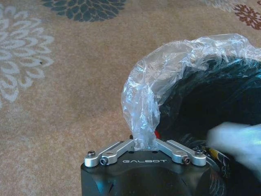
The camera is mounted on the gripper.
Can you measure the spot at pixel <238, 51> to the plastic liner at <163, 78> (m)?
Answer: 0.106 meters
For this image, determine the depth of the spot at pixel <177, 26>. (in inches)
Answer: 29.4 inches
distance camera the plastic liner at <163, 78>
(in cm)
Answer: 16.4 centimeters
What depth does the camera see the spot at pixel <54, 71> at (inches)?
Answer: 19.9 inches
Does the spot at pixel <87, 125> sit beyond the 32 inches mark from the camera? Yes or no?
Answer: No
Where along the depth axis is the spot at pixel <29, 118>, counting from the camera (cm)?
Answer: 42.7 centimeters
